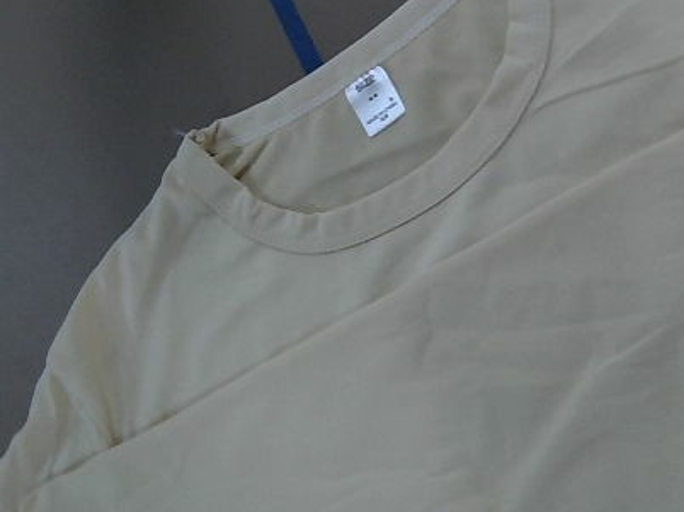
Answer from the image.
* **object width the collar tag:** 2.1 cm
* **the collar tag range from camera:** 34.3 cm
